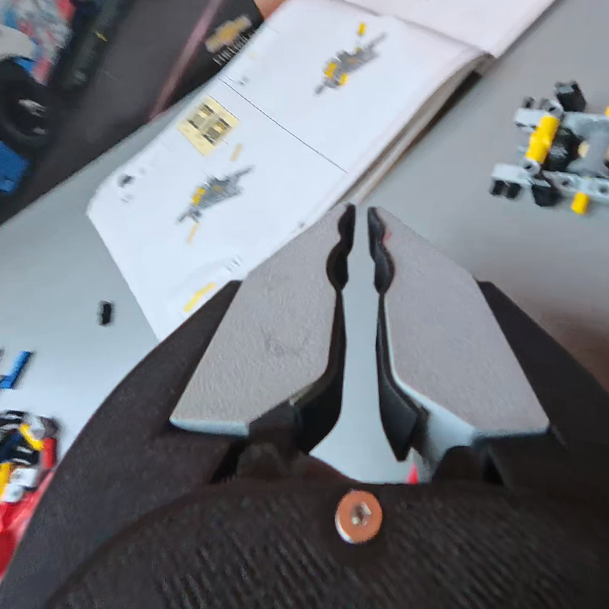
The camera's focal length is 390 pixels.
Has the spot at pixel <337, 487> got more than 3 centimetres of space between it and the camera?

yes

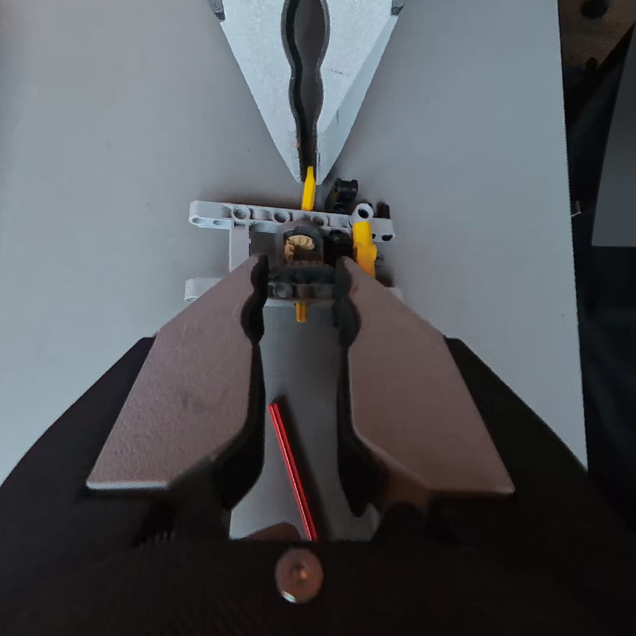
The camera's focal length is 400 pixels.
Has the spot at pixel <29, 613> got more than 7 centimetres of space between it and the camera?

no

